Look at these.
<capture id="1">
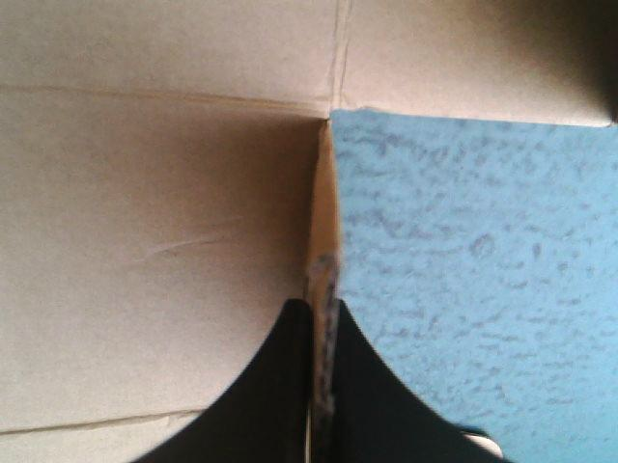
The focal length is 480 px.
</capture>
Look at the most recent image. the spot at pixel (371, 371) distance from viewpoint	85 mm
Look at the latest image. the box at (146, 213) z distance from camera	130 mm
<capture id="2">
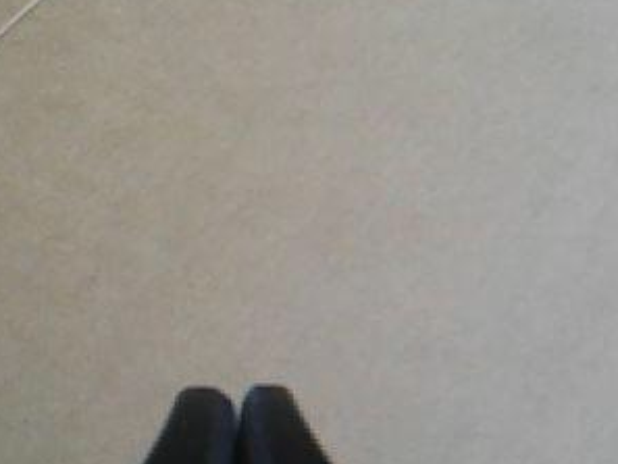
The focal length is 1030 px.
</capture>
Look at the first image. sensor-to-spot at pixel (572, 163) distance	169 mm
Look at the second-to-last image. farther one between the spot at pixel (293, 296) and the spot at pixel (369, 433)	the spot at pixel (293, 296)
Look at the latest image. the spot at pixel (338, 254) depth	259 mm
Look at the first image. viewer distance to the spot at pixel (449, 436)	65 mm
